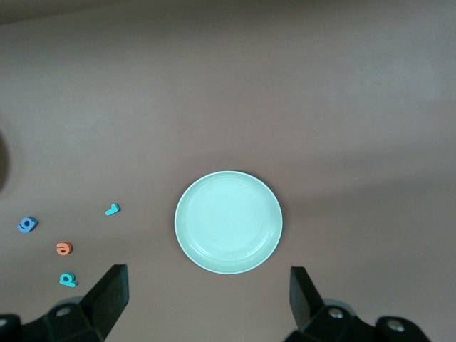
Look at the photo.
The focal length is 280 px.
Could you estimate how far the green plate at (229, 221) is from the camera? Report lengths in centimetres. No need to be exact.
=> 53 centimetres
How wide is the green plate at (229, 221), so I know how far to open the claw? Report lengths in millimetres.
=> 199 millimetres
